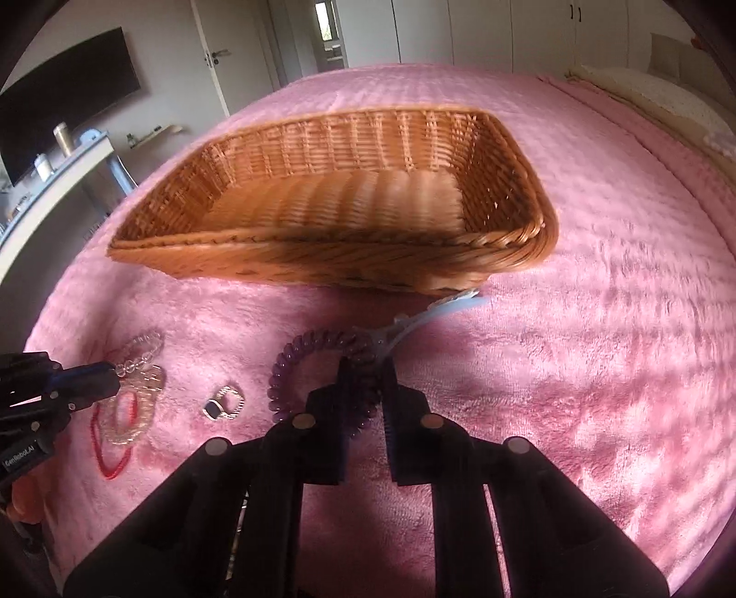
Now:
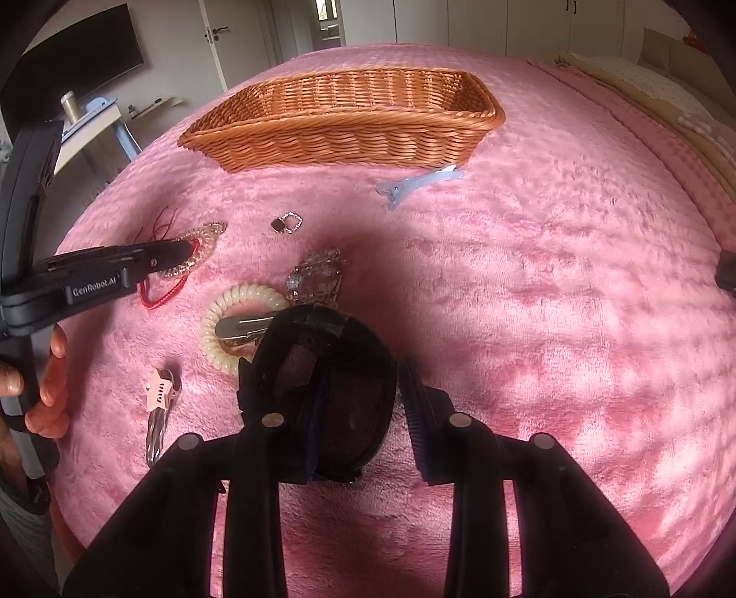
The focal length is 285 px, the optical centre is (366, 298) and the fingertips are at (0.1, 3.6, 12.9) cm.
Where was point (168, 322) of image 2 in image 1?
[123, 500]
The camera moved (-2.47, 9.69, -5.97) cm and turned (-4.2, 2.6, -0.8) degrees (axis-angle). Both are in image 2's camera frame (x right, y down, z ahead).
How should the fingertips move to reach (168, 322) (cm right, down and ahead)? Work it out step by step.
Match in image 1: (123, 500)
Lens distortion: too large to triangulate
Estimated depth ≈ 14.9 cm
Right of the camera ≈ -12.7 cm
Down from the camera ≈ 1.5 cm
From the fingertips = (right, down, depth) − fingertips = (-12.7, 1.5, 14.9) − (0.1, 3.6, 12.9) = (-12.8, -2.1, 2.0) cm
Between the fingers? no
